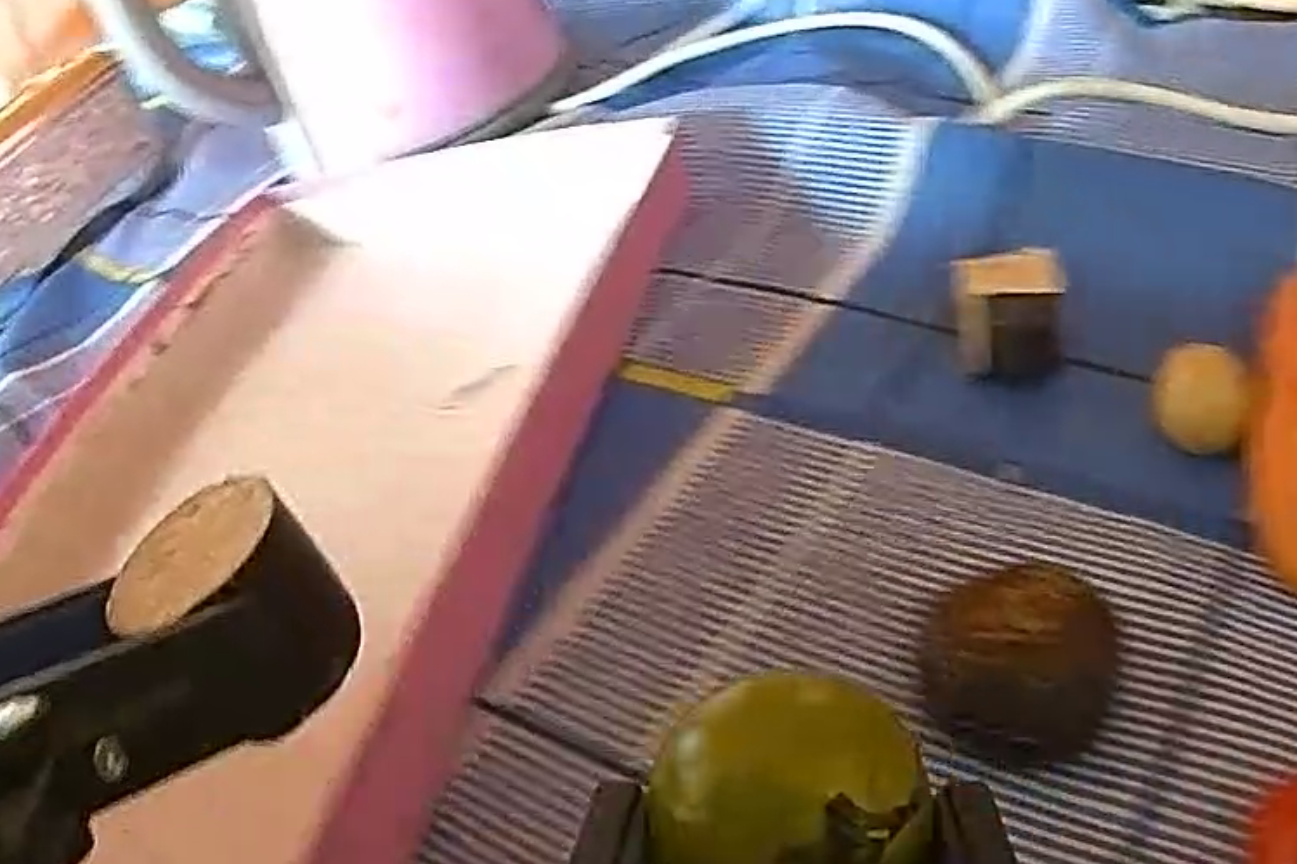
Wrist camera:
Q: If pixel rows were numbered from the bottom of the photo upward, which of the dark brown round fruit near (1022,661) or the pale round fruit near (1204,396) would sit on a lower-numbered row? Format: JSON
A: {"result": "the dark brown round fruit"}
Q: Sweeping your eyes right to left across the picture, which one do you see second, the pale round fruit near (1204,396) or the small cut block near (1008,309)? Format: JSON
A: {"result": "the small cut block"}
Q: For the small cut block near (1008,309) to have a smaller x coordinate than the pale round fruit near (1204,396), which way must the x-axis increase across the image: left or right? Format: JSON
A: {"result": "right"}
Q: If the picture were rotated 90 degrees to the right, would the green round fruit near (788,812) sit above or below the dark brown round fruit near (1022,661)? Format: JSON
A: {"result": "above"}
